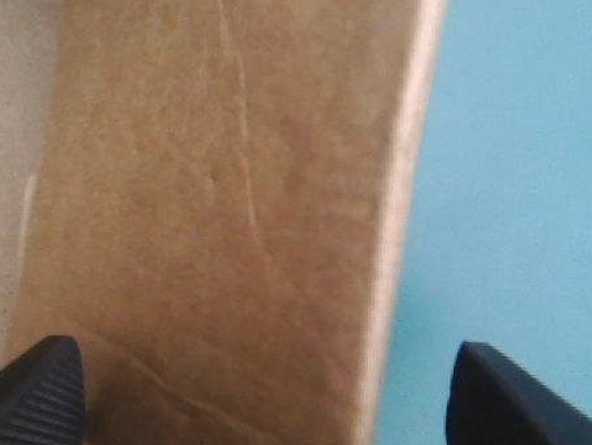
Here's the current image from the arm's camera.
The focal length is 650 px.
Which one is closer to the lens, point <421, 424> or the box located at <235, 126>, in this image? Pretty sure it's the box located at <235, 126>.
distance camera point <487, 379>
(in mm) Estimated at 106 mm.
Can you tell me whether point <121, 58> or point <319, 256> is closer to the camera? The closer one is point <319, 256>.
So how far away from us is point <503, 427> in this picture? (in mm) I'd estimate 101 mm.
